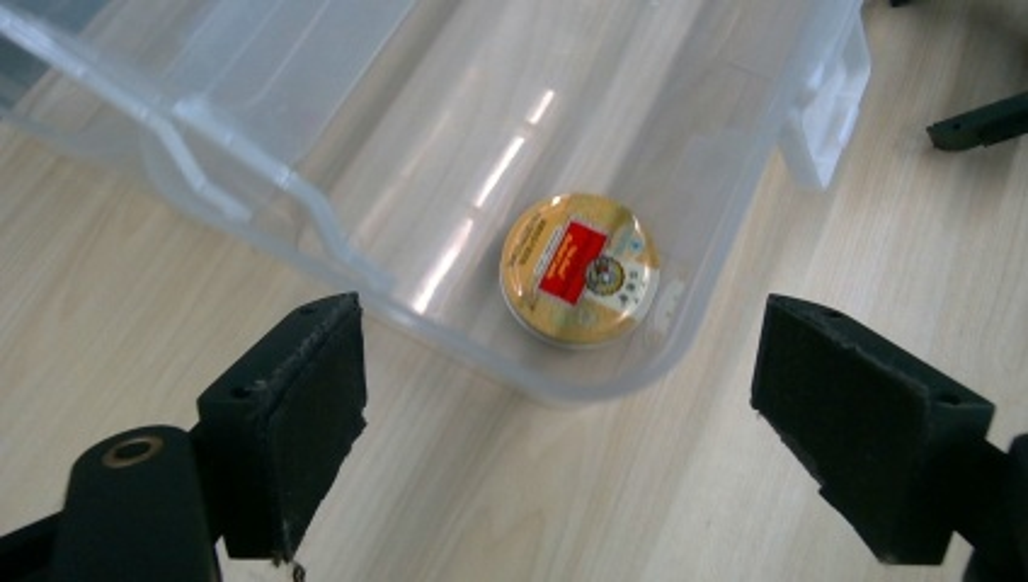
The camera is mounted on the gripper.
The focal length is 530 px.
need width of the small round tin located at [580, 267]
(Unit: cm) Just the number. 6.8
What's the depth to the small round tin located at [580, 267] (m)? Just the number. 0.232
